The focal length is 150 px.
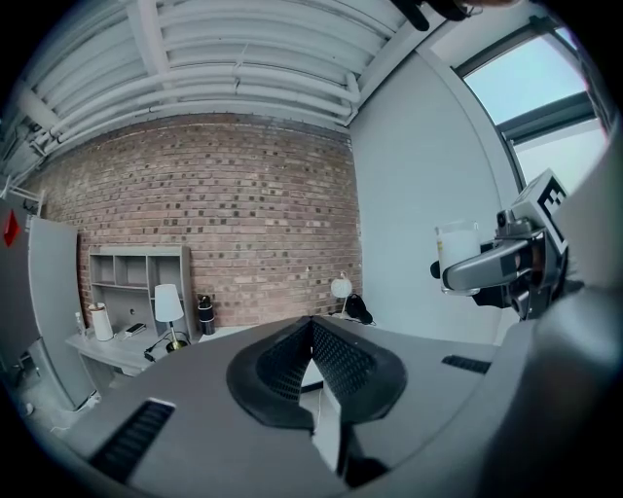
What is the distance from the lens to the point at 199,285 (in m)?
0.846

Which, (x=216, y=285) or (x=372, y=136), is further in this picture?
(x=372, y=136)

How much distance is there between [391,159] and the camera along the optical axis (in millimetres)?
981

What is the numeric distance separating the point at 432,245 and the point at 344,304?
0.776 meters

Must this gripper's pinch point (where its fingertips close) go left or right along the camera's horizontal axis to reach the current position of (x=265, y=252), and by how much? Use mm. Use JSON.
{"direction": "left", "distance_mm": 335}

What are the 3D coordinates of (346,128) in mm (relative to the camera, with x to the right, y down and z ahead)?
(395, -1346, 1386)

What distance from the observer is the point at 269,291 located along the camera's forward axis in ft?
3.335

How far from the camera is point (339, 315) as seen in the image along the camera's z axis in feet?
3.707

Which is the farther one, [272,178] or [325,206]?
[325,206]

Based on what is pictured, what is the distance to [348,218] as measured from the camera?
1.294 metres

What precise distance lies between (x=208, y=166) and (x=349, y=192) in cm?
121.5

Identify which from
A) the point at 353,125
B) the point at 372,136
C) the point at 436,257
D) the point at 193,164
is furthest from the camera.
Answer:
the point at 353,125

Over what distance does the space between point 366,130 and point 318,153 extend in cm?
55.3

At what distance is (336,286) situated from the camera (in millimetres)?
873

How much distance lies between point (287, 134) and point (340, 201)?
784 millimetres

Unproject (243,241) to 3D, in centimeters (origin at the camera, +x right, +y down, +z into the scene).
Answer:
(-46.8, -3.8, 97.3)

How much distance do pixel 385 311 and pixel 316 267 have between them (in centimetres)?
65.8

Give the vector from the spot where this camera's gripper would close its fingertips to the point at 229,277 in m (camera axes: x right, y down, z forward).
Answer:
(-0.569, 0.156, 0.815)

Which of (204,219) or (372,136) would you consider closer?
(204,219)

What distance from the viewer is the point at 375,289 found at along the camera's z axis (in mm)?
1162

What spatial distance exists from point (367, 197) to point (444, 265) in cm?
126.6

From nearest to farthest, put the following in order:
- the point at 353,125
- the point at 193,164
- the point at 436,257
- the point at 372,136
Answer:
the point at 436,257
the point at 193,164
the point at 372,136
the point at 353,125

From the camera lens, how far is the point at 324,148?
1.261 meters

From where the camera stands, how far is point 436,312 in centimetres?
68.7

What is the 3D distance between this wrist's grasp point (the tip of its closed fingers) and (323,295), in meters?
1.111

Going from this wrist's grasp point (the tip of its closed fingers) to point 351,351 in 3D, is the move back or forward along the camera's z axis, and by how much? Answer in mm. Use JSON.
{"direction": "back", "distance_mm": 50}

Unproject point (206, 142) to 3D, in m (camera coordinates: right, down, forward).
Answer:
(-0.835, -0.841, 0.885)
